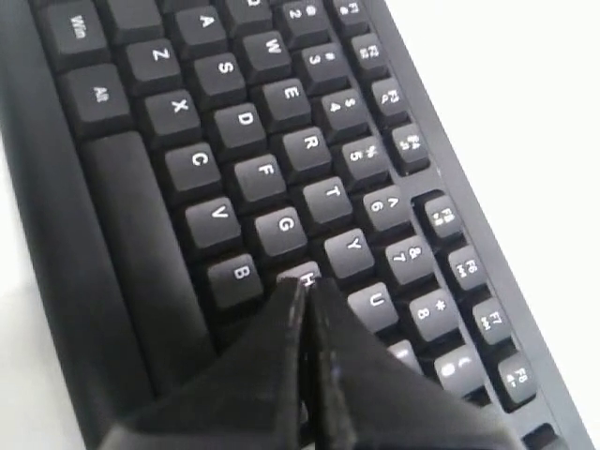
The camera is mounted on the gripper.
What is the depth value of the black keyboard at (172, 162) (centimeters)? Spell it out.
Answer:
Fourteen centimetres
